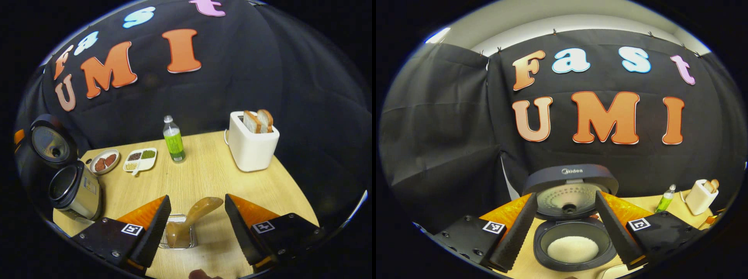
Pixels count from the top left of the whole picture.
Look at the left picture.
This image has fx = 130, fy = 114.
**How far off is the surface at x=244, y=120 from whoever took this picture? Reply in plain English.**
That's 14.5 inches.

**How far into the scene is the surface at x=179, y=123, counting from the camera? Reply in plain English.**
The depth is 25.4 inches.

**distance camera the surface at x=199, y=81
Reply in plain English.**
Estimated at 20.1 inches.

